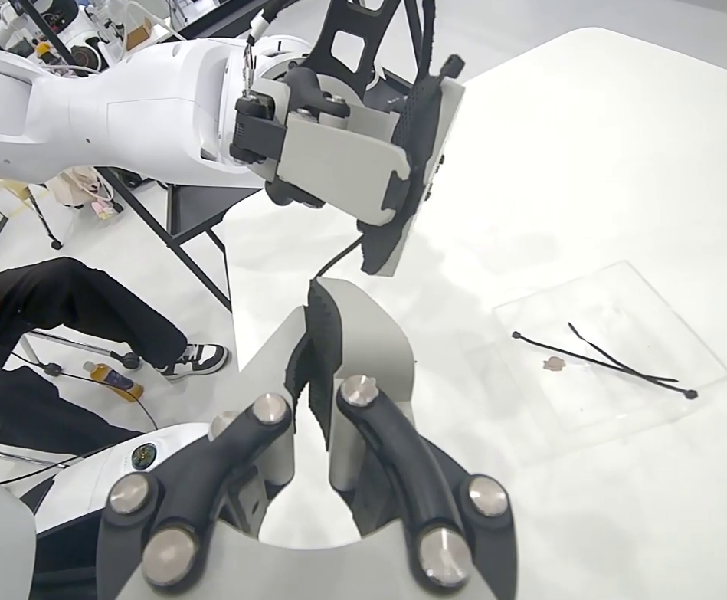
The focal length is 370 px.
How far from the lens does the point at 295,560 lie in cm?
5.8

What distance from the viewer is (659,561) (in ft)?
0.651

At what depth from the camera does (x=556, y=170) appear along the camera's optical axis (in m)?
0.386

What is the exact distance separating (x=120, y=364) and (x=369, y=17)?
1.517m

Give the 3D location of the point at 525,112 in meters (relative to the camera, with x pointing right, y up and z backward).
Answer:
(0.194, 0.221, -0.457)

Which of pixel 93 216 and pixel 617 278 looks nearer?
pixel 617 278

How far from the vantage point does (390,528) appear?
64 mm

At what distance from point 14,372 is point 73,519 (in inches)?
14.56

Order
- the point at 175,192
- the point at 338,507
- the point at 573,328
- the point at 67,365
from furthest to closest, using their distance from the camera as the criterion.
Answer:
the point at 67,365
the point at 175,192
the point at 573,328
the point at 338,507

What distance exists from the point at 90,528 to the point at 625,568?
75.3 cm

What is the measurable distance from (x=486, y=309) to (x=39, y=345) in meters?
1.908

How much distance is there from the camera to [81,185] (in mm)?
2033

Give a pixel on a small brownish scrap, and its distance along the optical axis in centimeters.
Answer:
(552,366), 27.3 centimeters

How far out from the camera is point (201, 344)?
4.134 ft

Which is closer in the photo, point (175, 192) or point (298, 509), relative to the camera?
point (298, 509)

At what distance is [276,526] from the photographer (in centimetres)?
25.7

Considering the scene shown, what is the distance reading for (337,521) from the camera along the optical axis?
25.0cm

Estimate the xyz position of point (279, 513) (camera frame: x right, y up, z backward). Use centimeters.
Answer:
(-6.3, -15.9, -26.2)
